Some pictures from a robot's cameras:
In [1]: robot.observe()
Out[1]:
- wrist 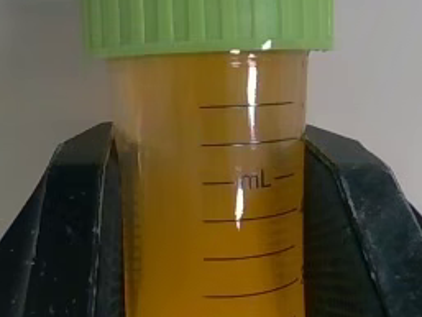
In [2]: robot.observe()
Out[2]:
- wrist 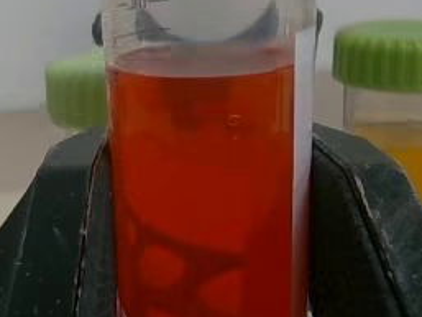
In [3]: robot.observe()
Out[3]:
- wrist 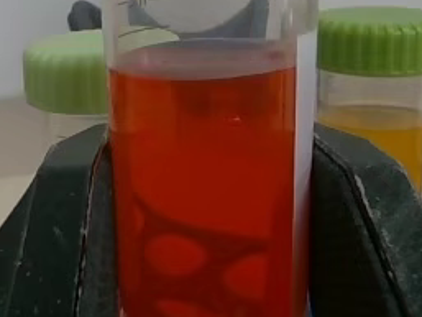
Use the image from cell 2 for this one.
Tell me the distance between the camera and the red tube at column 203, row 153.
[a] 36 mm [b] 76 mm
[b]
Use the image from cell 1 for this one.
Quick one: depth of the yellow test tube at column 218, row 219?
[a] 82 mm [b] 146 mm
[a]
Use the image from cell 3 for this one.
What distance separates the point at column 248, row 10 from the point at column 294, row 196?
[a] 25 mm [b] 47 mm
[a]
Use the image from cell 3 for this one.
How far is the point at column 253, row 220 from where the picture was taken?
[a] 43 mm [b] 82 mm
[b]
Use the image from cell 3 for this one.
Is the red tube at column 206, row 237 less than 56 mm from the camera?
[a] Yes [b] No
[b]
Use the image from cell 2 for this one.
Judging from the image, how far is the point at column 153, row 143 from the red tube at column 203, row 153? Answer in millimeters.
6 mm
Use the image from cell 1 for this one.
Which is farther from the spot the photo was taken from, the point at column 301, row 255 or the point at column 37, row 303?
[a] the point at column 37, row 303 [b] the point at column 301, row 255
[b]
